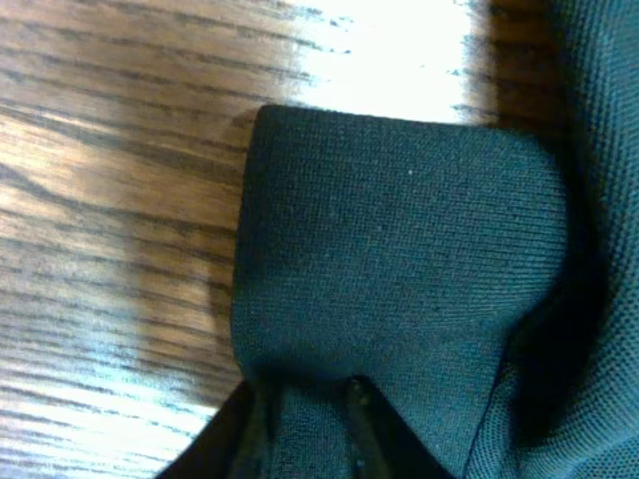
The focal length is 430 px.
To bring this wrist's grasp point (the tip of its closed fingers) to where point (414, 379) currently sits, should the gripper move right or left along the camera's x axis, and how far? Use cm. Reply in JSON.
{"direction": "right", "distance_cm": 2.1}

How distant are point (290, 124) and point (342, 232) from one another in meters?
0.02

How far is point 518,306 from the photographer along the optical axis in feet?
0.27

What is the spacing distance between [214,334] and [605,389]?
0.07 metres

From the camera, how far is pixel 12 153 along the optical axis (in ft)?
0.25

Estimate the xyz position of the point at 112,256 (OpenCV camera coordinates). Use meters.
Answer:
(-0.041, 0.003, 0.085)

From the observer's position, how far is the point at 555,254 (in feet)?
0.26

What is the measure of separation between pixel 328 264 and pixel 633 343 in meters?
0.05

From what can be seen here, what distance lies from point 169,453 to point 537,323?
0.276 ft

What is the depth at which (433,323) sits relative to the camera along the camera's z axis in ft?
0.27

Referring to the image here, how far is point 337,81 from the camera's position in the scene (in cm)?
8.2

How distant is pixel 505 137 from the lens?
7.6cm

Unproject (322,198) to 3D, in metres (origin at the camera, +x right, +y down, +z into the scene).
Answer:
(0.001, -0.007, 0.075)

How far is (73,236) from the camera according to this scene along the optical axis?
0.271 ft

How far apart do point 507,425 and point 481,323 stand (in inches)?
0.95

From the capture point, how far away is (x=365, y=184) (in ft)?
0.25

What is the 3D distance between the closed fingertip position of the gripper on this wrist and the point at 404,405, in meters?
0.02

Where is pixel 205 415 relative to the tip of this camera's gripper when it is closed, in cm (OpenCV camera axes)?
(-2.3, 0.6, 0.1)

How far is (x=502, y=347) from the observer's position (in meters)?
0.09

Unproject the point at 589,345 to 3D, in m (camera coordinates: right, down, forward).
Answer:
(0.050, 0.020, 0.081)

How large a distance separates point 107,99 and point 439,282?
0.07 m
